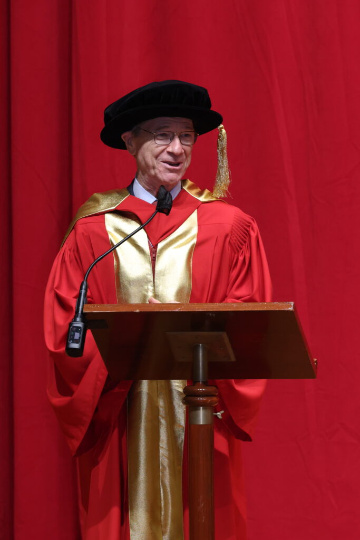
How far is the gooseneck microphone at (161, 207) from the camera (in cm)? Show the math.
Edge pixels: (164, 187), (65, 350)
Real size across the view ≈ 39.4 cm
Size in the image = √((164 − 65)² + (350 − 187)²) = 191 px
Focal length ≈ 3060 px
Depth = focal length × real size / size in the image = 3060 × 39.4 / 191 = 631.2 cm
